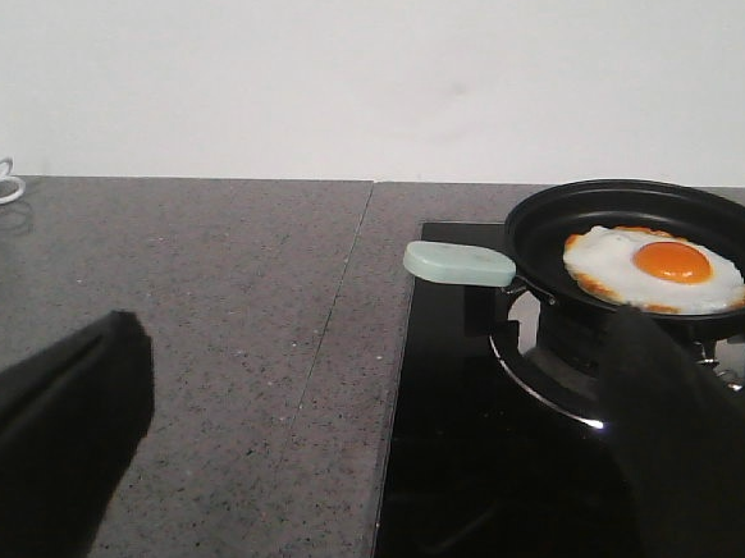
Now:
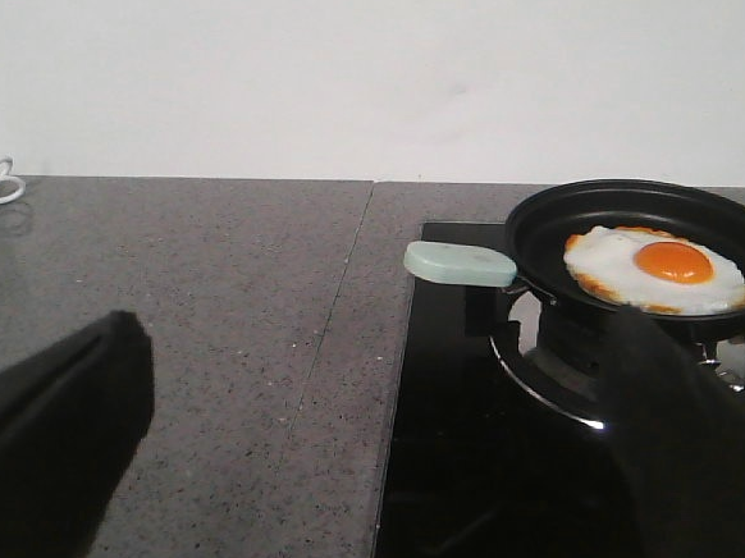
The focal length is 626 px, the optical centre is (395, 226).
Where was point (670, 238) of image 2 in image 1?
[669, 238]
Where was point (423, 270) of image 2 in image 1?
[422, 270]
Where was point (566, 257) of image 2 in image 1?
[565, 257]
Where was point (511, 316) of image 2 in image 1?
[510, 316]
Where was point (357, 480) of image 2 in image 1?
[357, 479]
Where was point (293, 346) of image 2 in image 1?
[293, 345]
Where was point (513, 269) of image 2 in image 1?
[513, 269]
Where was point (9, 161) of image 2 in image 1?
[9, 162]
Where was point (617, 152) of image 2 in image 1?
[616, 153]
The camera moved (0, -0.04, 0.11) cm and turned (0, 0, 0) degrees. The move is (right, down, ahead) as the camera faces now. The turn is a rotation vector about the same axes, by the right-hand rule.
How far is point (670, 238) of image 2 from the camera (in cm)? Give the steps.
Match in image 1: (669, 238)
Lens distortion: small
Without the rotation = (669, 238) rotated by (0, 0, 0) degrees = (669, 238)
Shift in x = 669 − 670 = -1 px, too small to triangulate
Estimated depth ≈ 41.0 cm
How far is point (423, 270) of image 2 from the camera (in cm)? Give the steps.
Match in image 1: (422, 270)
Lens distortion: small
Without the rotation = (422, 270) rotated by (0, 0, 0) degrees = (422, 270)
Shift in x = 422 − 423 = -1 px, too small to triangulate
Estimated depth ≈ 31.4 cm
